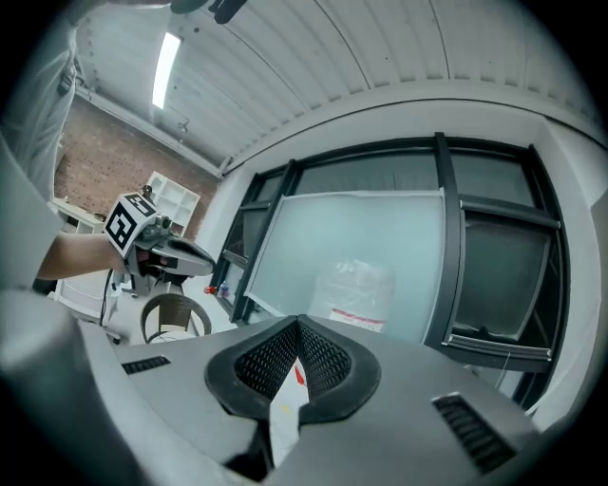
[request] camera to the bottle at (357, 289) distance pls
a) 0.1 m
b) 0.2 m
c) 0.4 m
[reply] c
[request] pixel (234, 146) further than 3 m from cam
a) No
b) Yes
[reply] a
[request] What's the camera depth reading for pixel (240, 214)?
a) 2.2 m
b) 4.4 m
[reply] a
[request] How far is the bottle at (357, 289) away from pixel (234, 146)?
a) 5.8 m
b) 2.9 m
[reply] b
[request] Let me know whether pixel (340, 241) is farther from the camera than 1.6 m.
a) Yes
b) No
[reply] b
[request] What distance is pixel (278, 130) from the camera at?
a) 0.7 m
b) 1.6 m
[reply] b
[request] How much distance separates the camera from pixel (232, 158)?
a) 4.3 m
b) 2.5 m
[reply] b
[request] Say which is more distant from the camera: pixel (237, 315) or pixel (396, 150).
a) pixel (237, 315)
b) pixel (396, 150)
[reply] a
